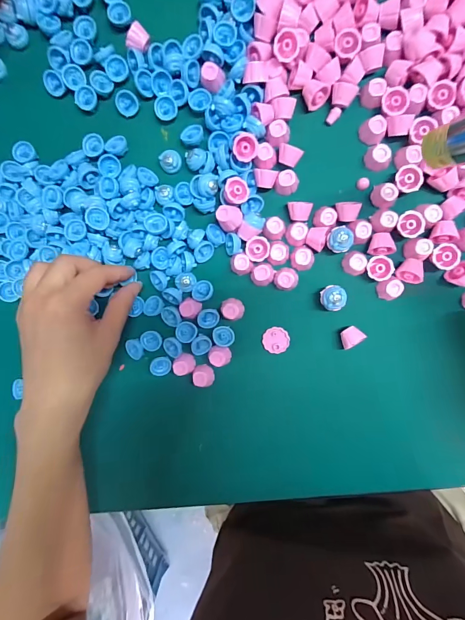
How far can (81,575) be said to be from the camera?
274mm

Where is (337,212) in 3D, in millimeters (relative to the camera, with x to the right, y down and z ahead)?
(87, -80, 266)

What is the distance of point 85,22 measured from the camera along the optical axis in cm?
27.5

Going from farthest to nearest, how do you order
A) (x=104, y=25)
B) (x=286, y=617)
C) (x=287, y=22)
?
(x=104, y=25), (x=287, y=22), (x=286, y=617)

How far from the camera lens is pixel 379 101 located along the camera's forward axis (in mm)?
258

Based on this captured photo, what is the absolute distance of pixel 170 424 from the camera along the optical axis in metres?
0.315

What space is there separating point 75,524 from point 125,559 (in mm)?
778

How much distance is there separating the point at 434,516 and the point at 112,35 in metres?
0.538

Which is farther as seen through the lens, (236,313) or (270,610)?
(236,313)

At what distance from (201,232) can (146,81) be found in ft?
0.450

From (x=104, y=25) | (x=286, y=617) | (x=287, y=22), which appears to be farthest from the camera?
(x=104, y=25)

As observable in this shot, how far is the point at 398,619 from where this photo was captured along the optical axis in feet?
0.642

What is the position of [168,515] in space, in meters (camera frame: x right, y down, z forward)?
(-0.229, 0.730, 1.149)

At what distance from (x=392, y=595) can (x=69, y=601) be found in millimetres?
249

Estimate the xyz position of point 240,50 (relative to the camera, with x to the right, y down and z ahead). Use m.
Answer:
(0.007, -0.212, 0.265)

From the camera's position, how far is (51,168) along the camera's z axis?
11.48 inches

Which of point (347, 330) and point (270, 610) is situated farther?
point (347, 330)

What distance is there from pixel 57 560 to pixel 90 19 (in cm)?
44.4

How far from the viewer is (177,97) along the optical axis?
0.909 ft

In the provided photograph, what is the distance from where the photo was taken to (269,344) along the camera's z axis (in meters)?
0.291

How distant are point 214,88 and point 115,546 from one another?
1.025 meters

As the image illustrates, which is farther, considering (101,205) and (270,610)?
(101,205)

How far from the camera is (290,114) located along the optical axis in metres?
0.265
